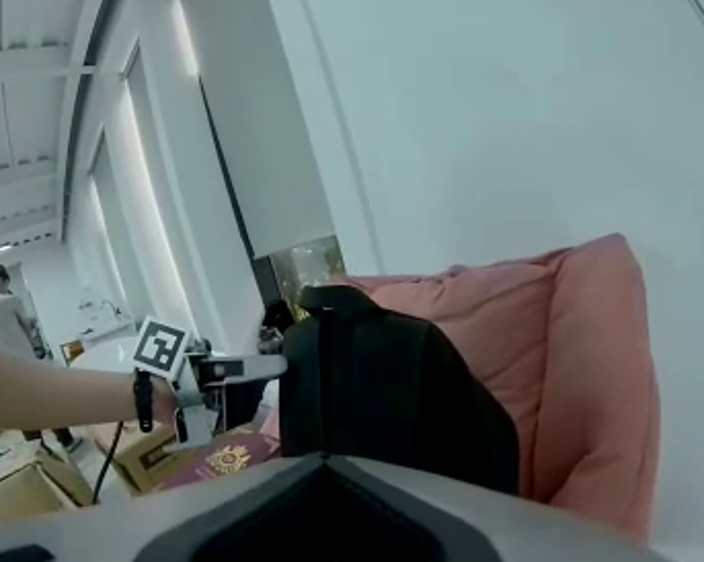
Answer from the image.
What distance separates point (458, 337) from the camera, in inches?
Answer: 21.4 inches
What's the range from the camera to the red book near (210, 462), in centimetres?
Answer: 48.5 centimetres
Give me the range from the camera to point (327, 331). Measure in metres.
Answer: 0.348 metres
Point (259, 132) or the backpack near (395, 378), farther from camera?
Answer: point (259, 132)
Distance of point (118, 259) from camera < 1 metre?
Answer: no
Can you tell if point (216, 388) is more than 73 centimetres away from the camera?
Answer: no
